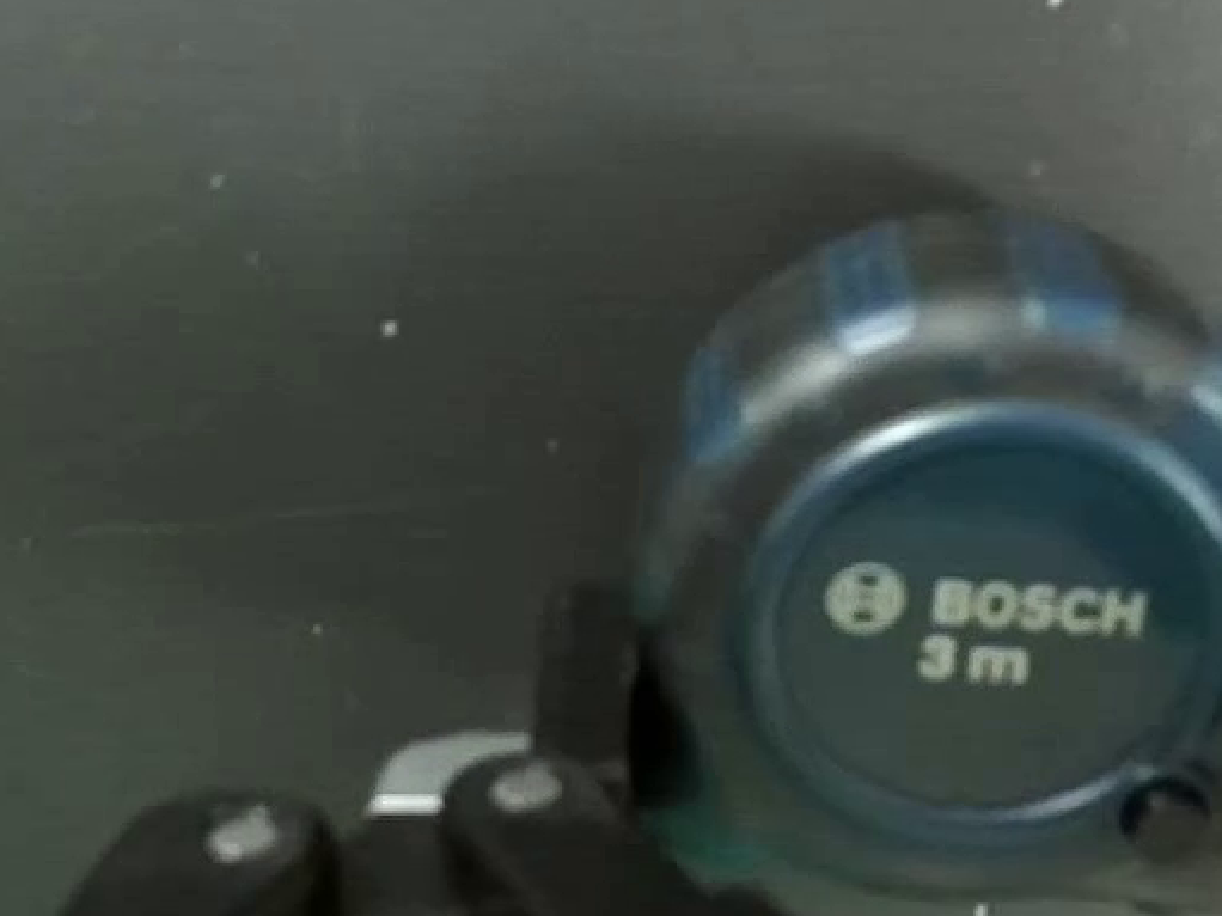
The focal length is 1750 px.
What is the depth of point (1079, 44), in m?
0.164
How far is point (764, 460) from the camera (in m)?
0.141
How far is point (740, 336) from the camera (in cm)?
15.2
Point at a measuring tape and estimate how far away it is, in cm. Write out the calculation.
Pixel: (996, 529)
Endpoints: (917, 893), (1076, 225)
Span in pixels = sqrt((1076 - 917)^2 + (893 - 225)^2) = 687 px
True span ≈ 5.9 cm
Depth = focal length * true span / span in pixels = 1750 * 5.9 / 687 = 15.0 cm
